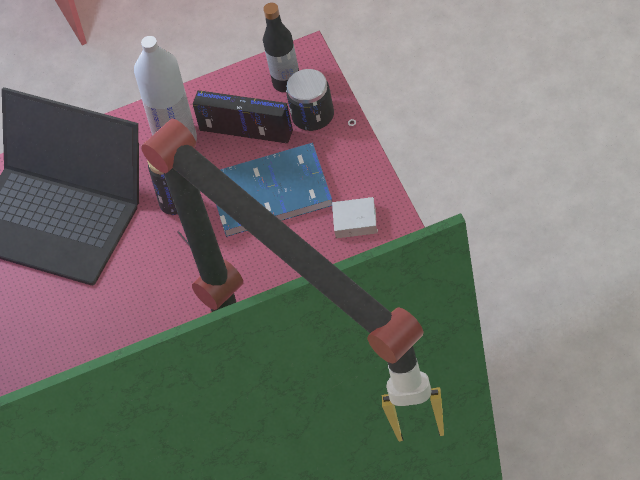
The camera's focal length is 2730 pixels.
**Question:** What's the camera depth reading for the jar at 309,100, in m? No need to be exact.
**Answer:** The depth of the jar at 309,100 is 5.5 metres.

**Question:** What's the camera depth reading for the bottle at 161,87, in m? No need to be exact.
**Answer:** The depth of the bottle at 161,87 is 5.4 metres.

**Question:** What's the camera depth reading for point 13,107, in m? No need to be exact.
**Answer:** The depth of point 13,107 is 5.5 metres.

